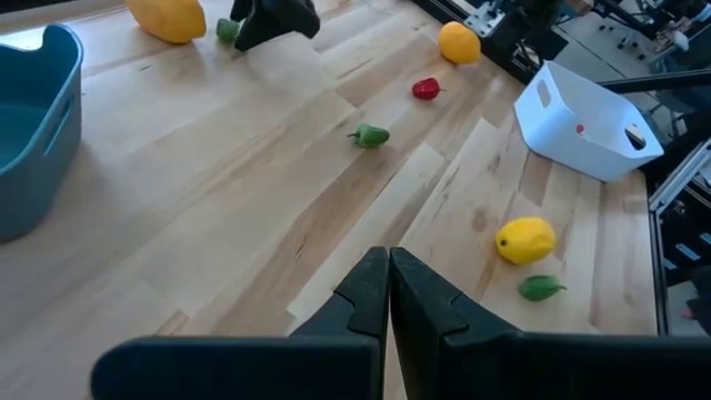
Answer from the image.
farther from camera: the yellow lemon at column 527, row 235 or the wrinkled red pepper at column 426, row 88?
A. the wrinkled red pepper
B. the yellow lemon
A
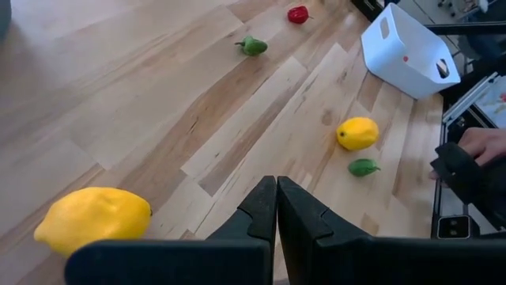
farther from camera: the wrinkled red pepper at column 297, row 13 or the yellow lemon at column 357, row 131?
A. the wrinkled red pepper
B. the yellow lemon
A
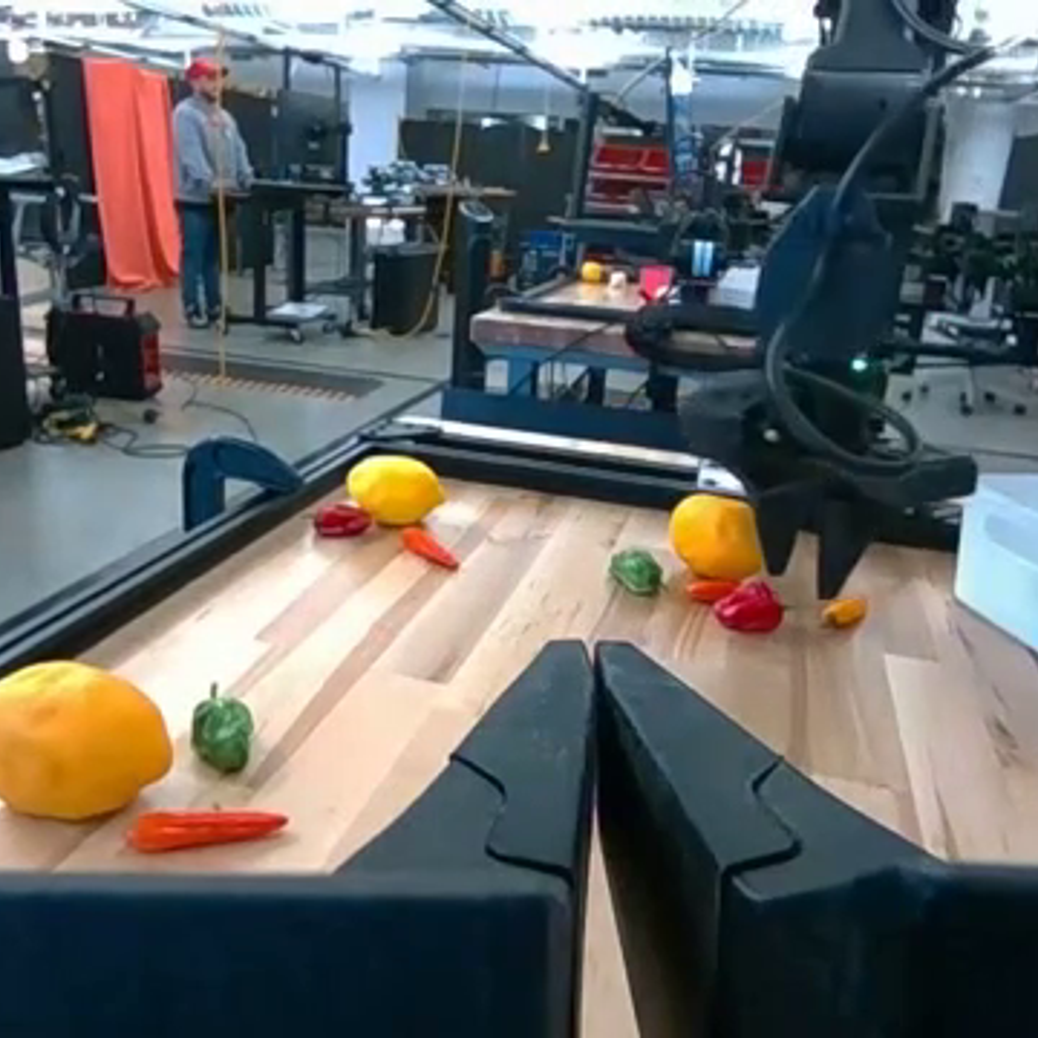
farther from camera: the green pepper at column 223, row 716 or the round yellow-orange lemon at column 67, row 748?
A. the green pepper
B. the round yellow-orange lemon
A
